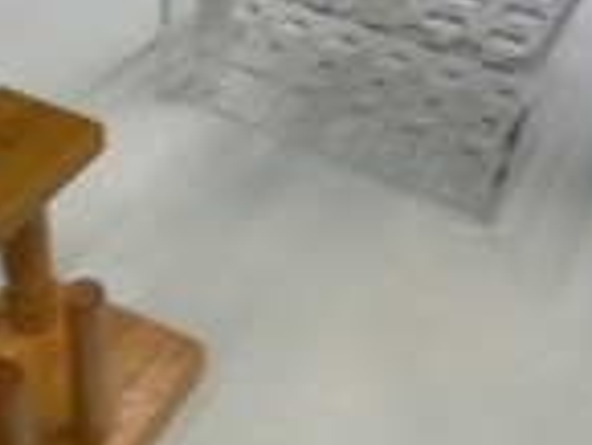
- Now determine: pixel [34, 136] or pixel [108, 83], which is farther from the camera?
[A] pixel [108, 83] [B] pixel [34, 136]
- A
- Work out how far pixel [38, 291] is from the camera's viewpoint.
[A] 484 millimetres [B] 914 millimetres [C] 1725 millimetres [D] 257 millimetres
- D
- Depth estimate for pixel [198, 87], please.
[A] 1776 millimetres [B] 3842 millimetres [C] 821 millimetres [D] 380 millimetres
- D
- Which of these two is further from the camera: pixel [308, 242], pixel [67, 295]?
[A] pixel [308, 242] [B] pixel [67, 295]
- A
